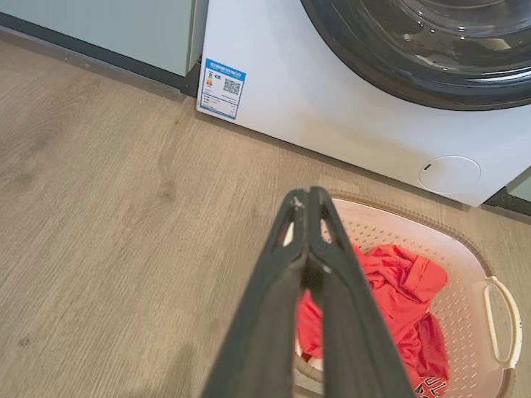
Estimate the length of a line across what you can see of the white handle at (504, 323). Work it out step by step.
Physical size: about 10.5 cm
Endpoints: (497, 278), (512, 367)
Apparent size = sqrt((512 - 497)^2 + (367 - 278)^2) = 90 px
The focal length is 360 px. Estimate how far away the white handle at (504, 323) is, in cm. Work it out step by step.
Distance = focal length * physical size / apparent size = 360 * 10.5 / 90 = 42.0 cm
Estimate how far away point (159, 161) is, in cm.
60.0
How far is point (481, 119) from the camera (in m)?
0.57
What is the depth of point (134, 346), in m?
0.42
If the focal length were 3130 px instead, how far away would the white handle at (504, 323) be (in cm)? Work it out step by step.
Distance = focal length * physical size / apparent size = 3130 * 10.5 / 90 = 365.2 cm
